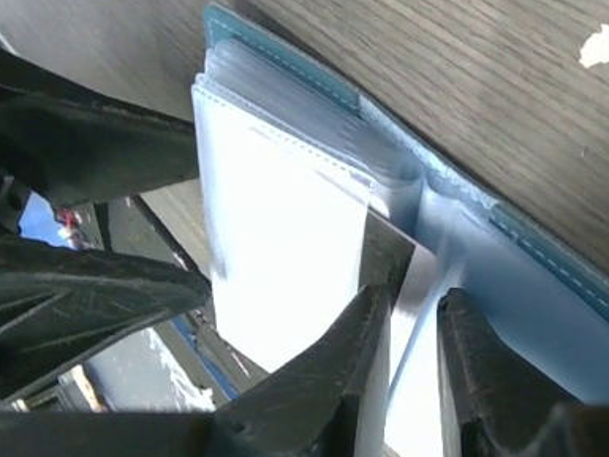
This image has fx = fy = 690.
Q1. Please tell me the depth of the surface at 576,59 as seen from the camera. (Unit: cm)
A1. 10.0cm

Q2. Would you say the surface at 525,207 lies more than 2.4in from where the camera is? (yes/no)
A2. yes

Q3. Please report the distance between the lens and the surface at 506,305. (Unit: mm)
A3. 130mm

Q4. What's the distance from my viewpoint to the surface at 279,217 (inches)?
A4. 6.6in

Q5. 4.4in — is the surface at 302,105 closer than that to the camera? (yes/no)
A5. no

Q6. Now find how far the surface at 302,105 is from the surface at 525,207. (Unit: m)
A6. 0.058m

